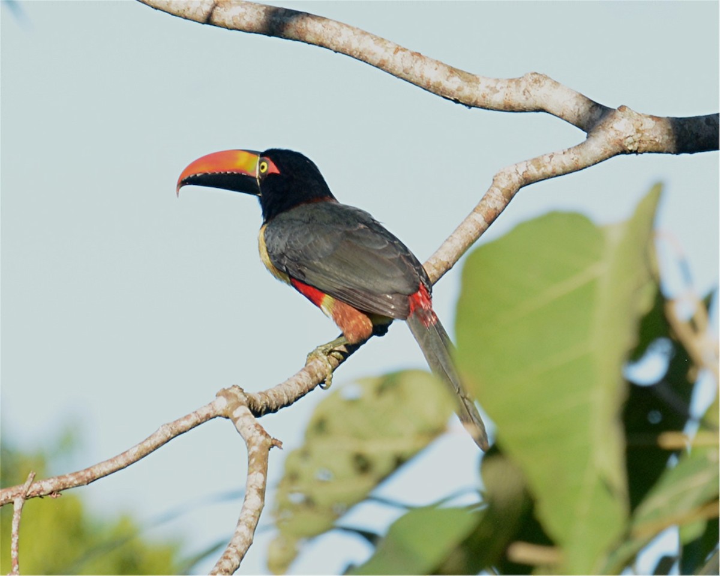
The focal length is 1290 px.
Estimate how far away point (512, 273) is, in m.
0.545
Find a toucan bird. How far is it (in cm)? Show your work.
Location: (337, 256)
Opposite edges: (224, 150), (486, 435)
Size in the image = sqrt((486 - 224)^2 + (435 - 150)^2) = 387 px
Real size ≈ 38.0 cm
Depth = focal length * real size / size in the image = 1290 * 38.0 / 387 = 126.7 cm
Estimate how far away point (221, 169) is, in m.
1.457
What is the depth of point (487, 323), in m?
0.543
